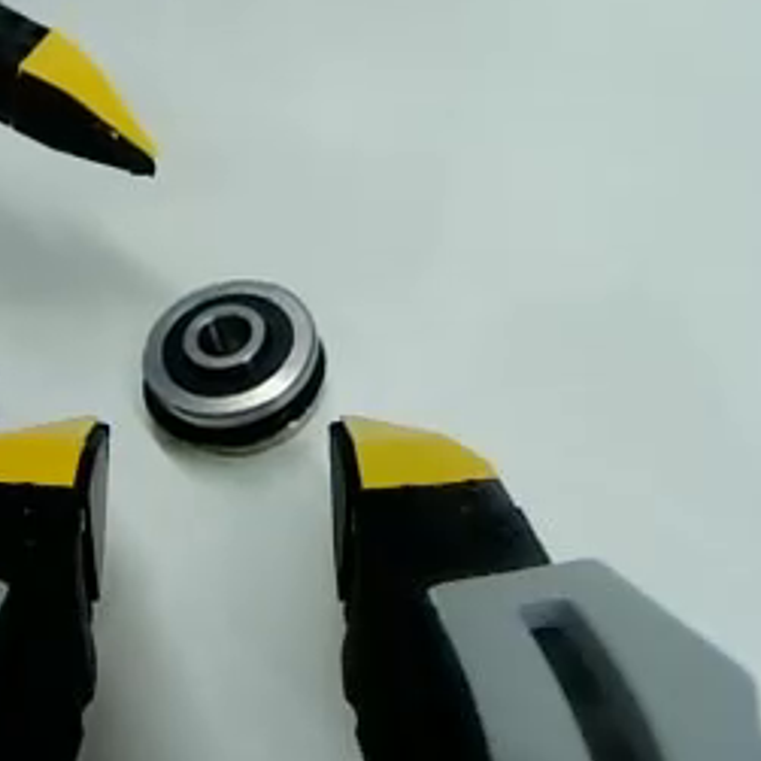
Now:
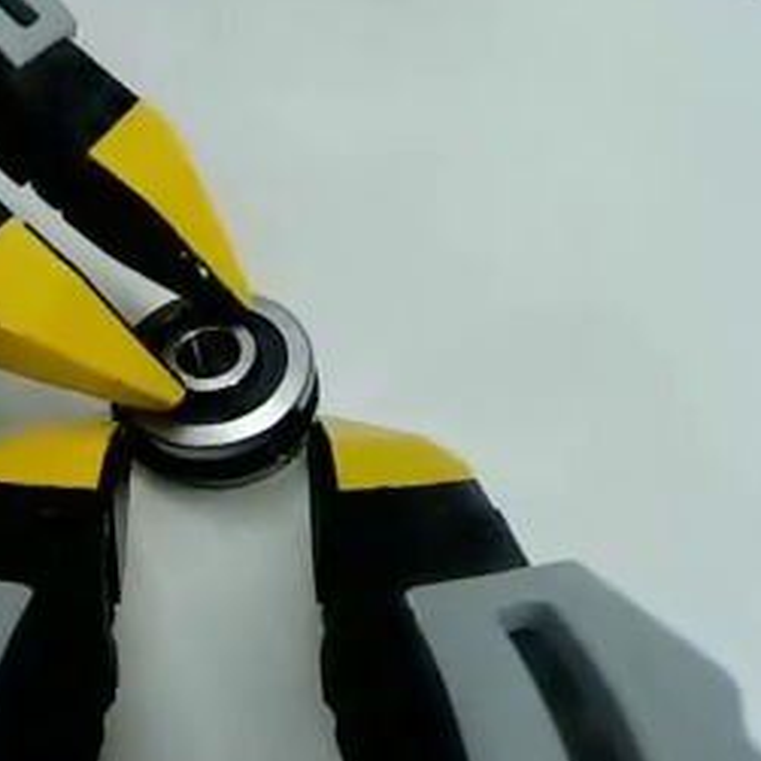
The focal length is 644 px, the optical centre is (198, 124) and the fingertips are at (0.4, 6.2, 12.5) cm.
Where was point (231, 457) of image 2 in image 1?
[243, 424]
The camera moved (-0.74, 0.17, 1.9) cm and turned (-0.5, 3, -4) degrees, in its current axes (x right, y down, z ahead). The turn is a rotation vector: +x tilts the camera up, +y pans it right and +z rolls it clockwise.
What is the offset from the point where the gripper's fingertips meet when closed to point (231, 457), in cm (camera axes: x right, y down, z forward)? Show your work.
Match in image 1: (243, 424)
Lens distortion: significant, but it mostly cancels in the depth
Without the rotation = (243, 424) rotated by (0.5, -3, 4) degrees = (188, 418)
Shift in x = 188 - 231 = -43 px
Pixels from centre = 188 - 198 = -10 px
Depth = (focal length * move right - pixels from centre * move ahead) / shift = (644 * (-0.74) - (-10) * 1.9) / (-43) = (-476.56 - (-19)) / (-43) = -457.56 / (-43) = 10.6 cm
Right of the camera ≈ 0.6 cm
Down from the camera ≈ 6.0 cm
Offset = (right, down, depth) - fingertips = (0.6, 6.0, 10.6) - (0.4, 6.2, 12.5) = (0.2, -0.2, -1.9) cm
Would the fingertips close on that exact spot? yes
